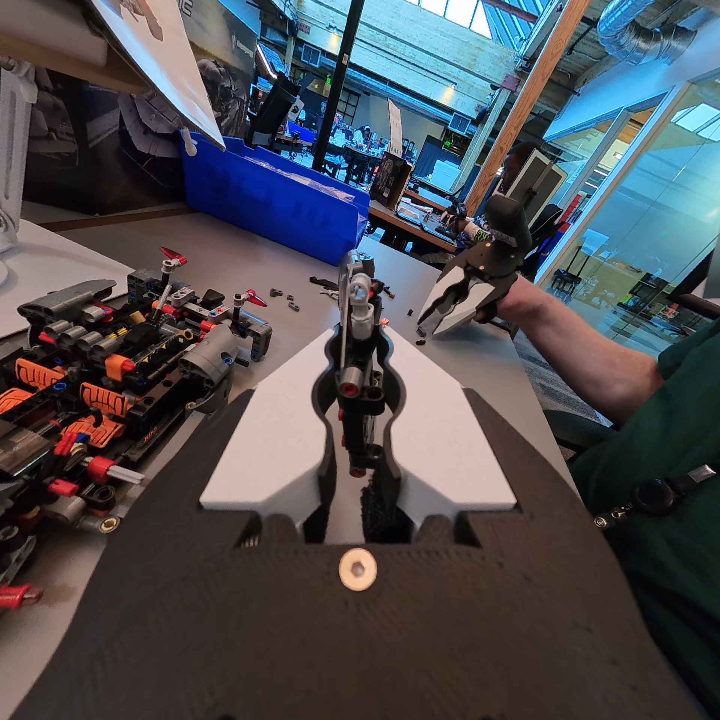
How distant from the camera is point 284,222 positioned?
49.1 cm

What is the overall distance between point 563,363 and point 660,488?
23.6 cm

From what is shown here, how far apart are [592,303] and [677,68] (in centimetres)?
239.2

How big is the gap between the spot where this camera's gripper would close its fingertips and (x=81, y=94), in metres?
0.40

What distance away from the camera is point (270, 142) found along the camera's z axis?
7.573 feet

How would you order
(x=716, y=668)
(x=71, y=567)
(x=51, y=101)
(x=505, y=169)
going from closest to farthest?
1. (x=71, y=567)
2. (x=716, y=668)
3. (x=51, y=101)
4. (x=505, y=169)

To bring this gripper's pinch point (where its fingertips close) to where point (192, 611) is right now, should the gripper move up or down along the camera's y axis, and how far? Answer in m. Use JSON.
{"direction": "down", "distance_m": 0.053}

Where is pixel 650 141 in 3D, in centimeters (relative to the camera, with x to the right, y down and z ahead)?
(302.9, -227.1, 314.6)

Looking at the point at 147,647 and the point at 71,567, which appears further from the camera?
the point at 71,567

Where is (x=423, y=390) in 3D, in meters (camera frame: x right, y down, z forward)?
(0.019, 0.010, 0.093)

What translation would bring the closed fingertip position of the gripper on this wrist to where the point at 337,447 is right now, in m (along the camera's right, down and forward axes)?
(-0.017, 0.081, 0.075)

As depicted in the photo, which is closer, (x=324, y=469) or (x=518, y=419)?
(x=324, y=469)

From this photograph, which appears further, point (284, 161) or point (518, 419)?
point (284, 161)

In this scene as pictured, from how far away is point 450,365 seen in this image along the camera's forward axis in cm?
39.3

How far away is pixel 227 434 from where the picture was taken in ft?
0.26

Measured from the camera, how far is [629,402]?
1.358 ft

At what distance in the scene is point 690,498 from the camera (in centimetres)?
23.3

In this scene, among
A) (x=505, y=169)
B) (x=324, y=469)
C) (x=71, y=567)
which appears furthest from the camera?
(x=505, y=169)

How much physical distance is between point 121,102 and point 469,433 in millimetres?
502

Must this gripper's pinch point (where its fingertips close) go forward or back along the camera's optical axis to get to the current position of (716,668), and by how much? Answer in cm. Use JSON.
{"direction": "forward", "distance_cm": 5.0}

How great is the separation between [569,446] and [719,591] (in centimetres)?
27.4

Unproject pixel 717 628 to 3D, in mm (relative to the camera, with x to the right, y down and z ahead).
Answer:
(241, 181, 204)

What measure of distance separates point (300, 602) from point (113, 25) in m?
0.32

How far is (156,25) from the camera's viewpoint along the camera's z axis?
253mm

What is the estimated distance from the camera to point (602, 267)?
3723mm

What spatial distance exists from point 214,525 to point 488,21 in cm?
776.9

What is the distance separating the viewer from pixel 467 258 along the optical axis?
43.7 cm
